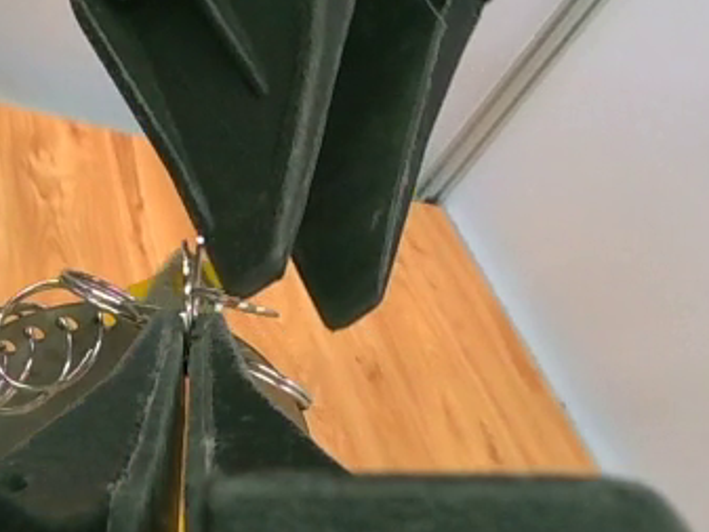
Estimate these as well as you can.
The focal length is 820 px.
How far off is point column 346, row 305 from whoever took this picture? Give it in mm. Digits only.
165
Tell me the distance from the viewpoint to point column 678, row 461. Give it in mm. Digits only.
842
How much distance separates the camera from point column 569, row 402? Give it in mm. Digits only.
933
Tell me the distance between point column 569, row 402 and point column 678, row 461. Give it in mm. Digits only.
126
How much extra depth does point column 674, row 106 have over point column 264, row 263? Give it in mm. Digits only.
751
